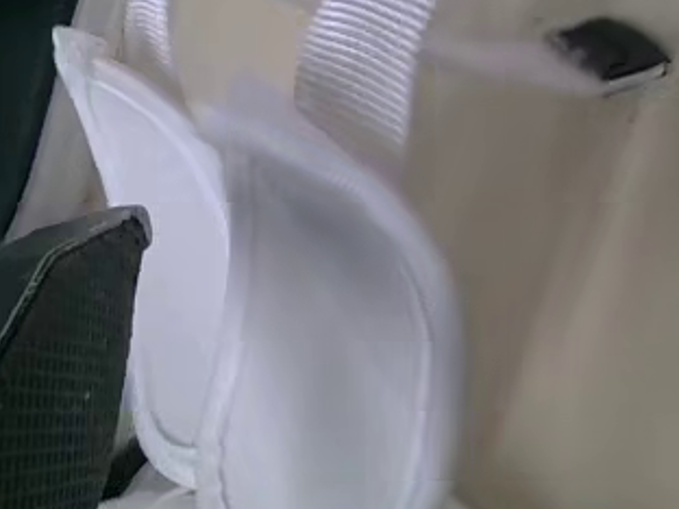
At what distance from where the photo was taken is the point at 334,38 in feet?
0.394

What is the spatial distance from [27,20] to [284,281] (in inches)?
9.21

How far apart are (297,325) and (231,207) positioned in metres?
0.018

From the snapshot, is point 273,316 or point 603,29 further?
point 603,29

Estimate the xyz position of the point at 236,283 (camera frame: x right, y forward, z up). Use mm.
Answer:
(-14, 114, -4)

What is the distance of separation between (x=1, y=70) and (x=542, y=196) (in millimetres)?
216

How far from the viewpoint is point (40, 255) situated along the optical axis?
8.0cm

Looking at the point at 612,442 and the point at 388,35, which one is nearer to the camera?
the point at 388,35

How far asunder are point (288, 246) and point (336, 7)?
37 millimetres

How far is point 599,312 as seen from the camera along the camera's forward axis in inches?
6.59

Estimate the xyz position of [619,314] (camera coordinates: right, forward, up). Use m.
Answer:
(0.054, 0.165, -0.012)

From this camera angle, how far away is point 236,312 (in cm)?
11.5

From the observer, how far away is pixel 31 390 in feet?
0.237

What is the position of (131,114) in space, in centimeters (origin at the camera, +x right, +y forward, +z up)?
(-3.6, 14.9, 2.5)

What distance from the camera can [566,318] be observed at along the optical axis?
0.172 m

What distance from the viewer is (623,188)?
0.168 metres

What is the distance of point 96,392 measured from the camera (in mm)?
89

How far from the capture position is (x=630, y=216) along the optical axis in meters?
0.167

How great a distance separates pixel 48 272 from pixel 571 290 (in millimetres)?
120
